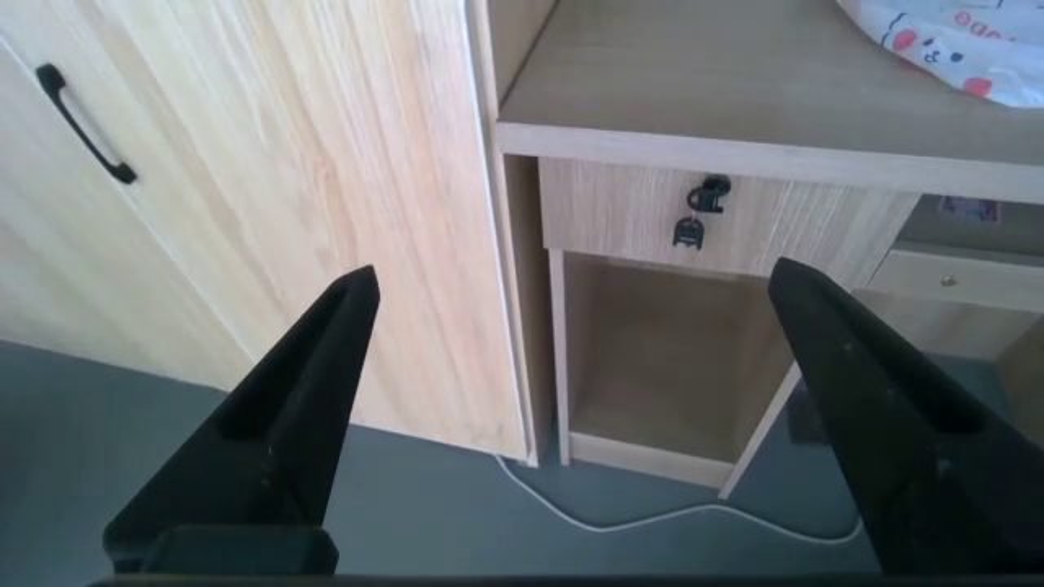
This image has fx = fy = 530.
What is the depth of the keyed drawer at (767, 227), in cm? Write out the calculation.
Actual size: about 28.9 cm
Opposite edges: (542, 206), (893, 240)
Size in the image = sqrt((893 - 542)^2 + (240 - 206)^2) = 353 px
Distance = focal length * actual size / size in the image = 530 * 28.9 / 353 = 43.4 cm
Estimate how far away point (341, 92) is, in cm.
42.1
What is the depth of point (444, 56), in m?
0.380
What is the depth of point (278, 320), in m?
0.723
